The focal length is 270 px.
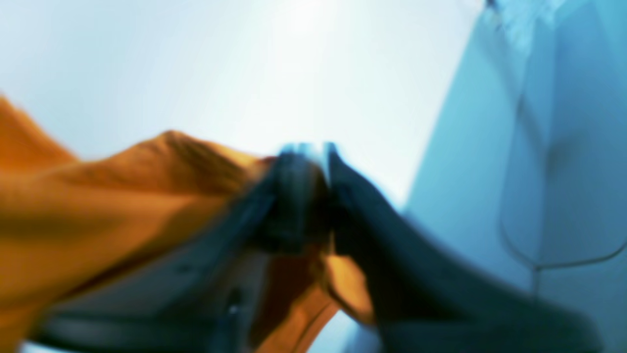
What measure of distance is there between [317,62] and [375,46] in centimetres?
8.6

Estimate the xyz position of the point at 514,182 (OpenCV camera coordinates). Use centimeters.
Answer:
(25.1, 0.7, 33.5)

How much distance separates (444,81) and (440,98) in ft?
0.104

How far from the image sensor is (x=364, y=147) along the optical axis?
0.909ft

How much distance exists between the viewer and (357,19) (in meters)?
0.330

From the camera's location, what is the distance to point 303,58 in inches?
11.32

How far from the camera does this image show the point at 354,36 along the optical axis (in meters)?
0.320

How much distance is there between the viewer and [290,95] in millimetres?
269

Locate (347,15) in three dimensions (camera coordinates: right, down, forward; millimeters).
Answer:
(40, -197, 327)

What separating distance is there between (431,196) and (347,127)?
117 mm

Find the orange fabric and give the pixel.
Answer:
(122, 196)

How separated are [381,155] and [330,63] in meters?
0.116

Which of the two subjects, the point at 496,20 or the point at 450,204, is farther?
the point at 496,20

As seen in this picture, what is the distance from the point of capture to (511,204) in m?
0.321

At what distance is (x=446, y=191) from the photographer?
0.297 meters

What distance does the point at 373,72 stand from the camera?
0.312m
